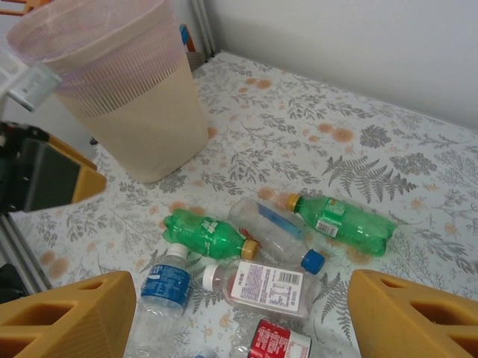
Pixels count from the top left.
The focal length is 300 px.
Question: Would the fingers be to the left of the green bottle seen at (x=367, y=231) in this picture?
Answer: yes

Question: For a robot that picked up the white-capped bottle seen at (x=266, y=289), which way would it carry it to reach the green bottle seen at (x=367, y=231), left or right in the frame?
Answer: right

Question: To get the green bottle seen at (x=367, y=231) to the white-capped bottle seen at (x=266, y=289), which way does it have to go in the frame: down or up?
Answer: down

